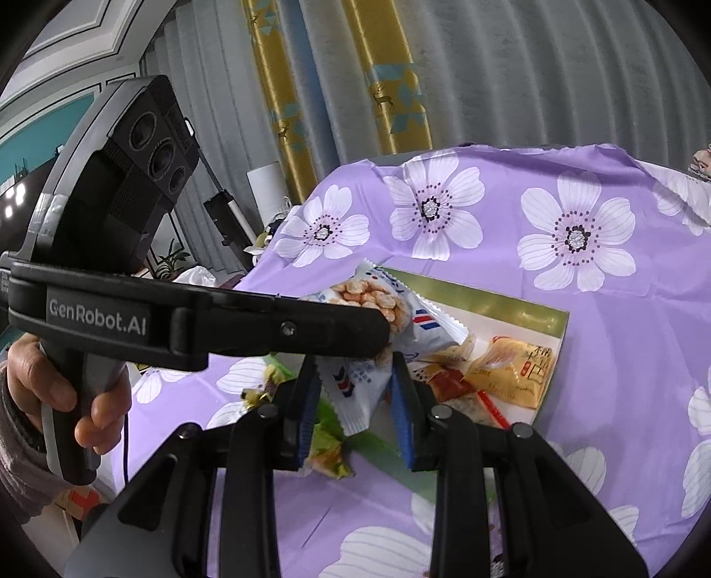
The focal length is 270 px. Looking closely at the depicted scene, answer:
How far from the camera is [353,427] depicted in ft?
0.347

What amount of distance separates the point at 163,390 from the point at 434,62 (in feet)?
3.750

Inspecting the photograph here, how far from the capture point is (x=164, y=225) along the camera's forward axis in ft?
6.277

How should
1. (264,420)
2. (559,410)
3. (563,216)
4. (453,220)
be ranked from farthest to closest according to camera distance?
1. (453,220)
2. (563,216)
3. (559,410)
4. (264,420)

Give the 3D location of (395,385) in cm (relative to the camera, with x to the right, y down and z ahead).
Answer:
(1.4, 3.5, 9.6)

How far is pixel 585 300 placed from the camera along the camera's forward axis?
279 millimetres

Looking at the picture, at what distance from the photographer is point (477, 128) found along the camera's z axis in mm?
724

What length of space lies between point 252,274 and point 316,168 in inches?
26.19

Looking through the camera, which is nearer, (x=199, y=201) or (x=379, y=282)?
(x=379, y=282)

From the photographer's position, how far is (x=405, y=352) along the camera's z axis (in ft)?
0.384

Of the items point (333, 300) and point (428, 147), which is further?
point (428, 147)

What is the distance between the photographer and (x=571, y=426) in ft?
0.546

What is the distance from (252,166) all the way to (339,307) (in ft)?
4.833

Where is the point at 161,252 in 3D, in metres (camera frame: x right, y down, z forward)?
(-1.707, -0.336, 1.922)

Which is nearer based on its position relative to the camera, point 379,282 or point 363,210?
point 379,282

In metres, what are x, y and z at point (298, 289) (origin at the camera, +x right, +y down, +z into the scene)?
(-0.112, -0.003, 0.512)

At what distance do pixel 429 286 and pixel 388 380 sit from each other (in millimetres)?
235

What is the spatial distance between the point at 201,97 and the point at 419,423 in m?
1.928

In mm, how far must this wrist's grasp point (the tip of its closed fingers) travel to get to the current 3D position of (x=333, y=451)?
127

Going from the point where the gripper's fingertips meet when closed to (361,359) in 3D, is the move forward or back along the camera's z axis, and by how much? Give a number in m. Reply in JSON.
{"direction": "back", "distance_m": 0.024}

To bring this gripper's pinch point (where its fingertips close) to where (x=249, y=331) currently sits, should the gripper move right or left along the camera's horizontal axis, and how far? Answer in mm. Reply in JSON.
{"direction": "left", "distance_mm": 29}

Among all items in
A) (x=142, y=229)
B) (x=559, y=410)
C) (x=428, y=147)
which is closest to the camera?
(x=142, y=229)

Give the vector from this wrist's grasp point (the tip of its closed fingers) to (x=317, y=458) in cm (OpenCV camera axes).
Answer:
(-3.4, 10.0, 6.2)

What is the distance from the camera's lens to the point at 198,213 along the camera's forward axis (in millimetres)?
1785

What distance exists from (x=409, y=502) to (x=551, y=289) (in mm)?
345

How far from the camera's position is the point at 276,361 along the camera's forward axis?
24.0 cm

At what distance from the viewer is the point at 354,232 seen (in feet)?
2.114
